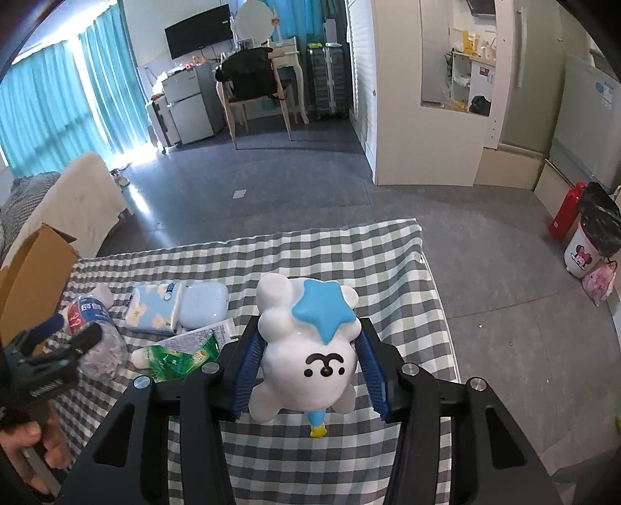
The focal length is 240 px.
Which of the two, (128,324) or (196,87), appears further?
(196,87)

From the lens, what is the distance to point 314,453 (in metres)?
0.125

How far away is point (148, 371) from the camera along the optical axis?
0.176 m

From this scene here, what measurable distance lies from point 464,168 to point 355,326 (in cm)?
134.7

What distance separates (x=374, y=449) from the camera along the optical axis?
11.7 cm

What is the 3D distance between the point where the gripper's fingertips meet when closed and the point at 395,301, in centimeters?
8.1

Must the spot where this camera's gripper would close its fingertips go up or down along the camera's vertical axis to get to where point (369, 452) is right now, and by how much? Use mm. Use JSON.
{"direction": "down", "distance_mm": 91}

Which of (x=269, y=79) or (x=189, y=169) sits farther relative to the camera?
(x=189, y=169)

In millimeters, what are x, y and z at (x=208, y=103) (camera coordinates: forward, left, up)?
(1839, 996, 1544)

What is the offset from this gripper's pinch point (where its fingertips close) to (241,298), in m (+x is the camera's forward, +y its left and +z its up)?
(0.085, 0.064, 0.001)

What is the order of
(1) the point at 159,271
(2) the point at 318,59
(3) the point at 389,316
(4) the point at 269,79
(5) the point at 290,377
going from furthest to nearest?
(2) the point at 318,59 → (4) the point at 269,79 → (1) the point at 159,271 → (3) the point at 389,316 → (5) the point at 290,377

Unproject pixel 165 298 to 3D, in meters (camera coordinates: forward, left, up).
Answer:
(0.203, 0.142, -0.038)

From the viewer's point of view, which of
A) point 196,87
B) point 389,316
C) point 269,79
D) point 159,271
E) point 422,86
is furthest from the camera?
point 196,87

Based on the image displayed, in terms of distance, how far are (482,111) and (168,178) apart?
7.153 feet

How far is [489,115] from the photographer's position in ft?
2.548

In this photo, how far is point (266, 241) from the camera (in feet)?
0.828

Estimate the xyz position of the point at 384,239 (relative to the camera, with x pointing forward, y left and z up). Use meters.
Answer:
(0.222, -0.072, 0.020)

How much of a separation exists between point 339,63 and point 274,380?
2.195m

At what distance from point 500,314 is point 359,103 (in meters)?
1.463

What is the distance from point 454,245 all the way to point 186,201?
1480 mm

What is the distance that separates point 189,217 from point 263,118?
1.580 m

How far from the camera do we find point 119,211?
1.210 m

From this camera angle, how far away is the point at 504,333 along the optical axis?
1.961 ft

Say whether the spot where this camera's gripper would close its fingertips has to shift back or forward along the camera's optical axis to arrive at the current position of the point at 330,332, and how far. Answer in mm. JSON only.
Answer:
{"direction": "back", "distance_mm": 39}

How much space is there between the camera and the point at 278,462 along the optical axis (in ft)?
0.403

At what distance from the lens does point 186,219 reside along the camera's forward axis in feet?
3.956

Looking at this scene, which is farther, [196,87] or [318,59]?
[196,87]
